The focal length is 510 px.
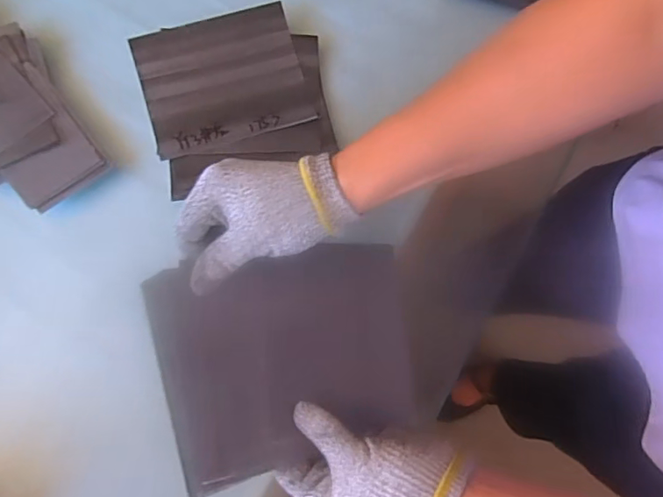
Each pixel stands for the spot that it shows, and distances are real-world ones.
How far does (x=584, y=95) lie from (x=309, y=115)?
0.797 ft

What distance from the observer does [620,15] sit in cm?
28.0

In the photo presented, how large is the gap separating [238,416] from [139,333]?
0.128 metres

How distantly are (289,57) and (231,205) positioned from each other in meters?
0.214

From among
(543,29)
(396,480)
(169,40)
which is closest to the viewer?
(543,29)

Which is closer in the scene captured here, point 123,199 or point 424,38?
point 123,199

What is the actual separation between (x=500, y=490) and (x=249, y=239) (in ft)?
0.742

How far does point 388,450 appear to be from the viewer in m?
0.334

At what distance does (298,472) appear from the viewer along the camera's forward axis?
358mm

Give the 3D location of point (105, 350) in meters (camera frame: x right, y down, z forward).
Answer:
(-0.186, 0.083, 0.424)

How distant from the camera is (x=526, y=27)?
29.9 centimetres

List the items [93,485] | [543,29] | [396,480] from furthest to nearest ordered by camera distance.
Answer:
[93,485] > [396,480] > [543,29]

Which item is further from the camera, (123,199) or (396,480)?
(123,199)

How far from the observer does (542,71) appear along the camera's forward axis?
0.303 meters

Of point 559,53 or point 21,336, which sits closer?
point 559,53

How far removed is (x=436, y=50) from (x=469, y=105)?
0.723 ft

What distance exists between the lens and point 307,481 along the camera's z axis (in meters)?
0.354

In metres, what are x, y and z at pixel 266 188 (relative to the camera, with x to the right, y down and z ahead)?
(-0.041, -0.038, 0.325)

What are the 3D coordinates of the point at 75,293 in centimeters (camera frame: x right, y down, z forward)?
(-21.3, 3.7, 43.0)

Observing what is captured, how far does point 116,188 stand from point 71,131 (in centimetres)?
6.3

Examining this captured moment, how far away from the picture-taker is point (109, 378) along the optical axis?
422 millimetres

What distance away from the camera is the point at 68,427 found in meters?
0.415

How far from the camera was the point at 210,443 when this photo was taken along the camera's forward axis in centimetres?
34.4
